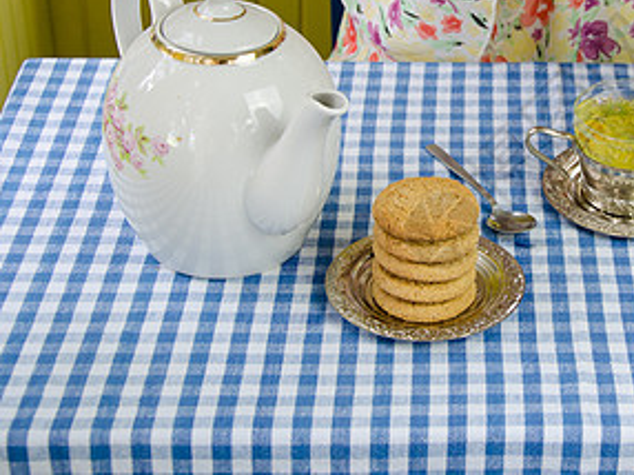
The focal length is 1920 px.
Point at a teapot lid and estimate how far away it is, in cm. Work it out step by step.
Position in the image: (220, 27)
Edges: (154, 36), (284, 25)
Apparent size = √((284 − 154)² + (36 − 25)²) = 130 px
Actual size ≈ 8.4 cm
Distance = focal length × actual size / apparent size = 1920 × 8.4 / 130 = 124.1 cm
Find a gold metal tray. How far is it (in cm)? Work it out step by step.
Position in the image: (464, 325)
Edges: (326, 296), (522, 296)
Apparent size = 522 − 326 = 196 px
Actual size ≈ 13.0 cm
Distance = focal length × actual size / apparent size = 1920 × 13.0 / 196 = 127.3 cm
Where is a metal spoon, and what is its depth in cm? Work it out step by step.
Position in the image: (497, 214)
Edges: (426, 145), (524, 231)
Apparent size = √((524 − 426)² + (231 − 145)²) = 130 px
Actual size ≈ 9.2 cm
Distance = focal length × actual size / apparent size = 1920 × 9.2 / 130 = 135.9 cm
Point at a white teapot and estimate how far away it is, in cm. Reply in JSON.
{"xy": [216, 127], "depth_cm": 120.9}
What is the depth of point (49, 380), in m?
1.197
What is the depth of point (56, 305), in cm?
126.2
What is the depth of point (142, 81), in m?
1.222
